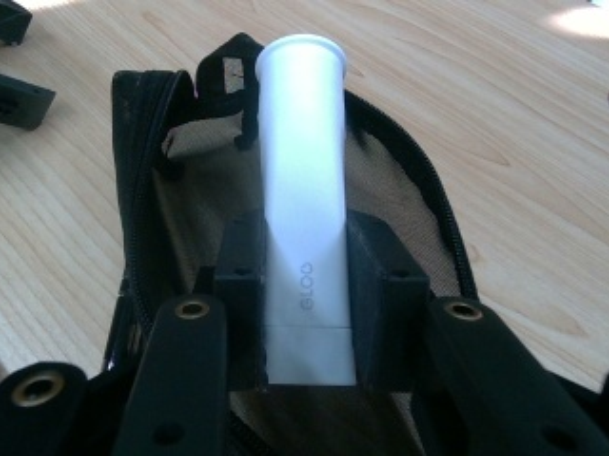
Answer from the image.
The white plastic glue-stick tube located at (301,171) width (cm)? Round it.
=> The white plastic glue-stick tube located at (301,171): about 2 cm.
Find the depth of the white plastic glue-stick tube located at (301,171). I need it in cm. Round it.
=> The depth is 11 cm.
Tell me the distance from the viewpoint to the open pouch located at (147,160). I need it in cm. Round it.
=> Close to 12 cm.
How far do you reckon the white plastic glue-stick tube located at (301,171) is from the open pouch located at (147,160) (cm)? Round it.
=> I'd say 5 cm.
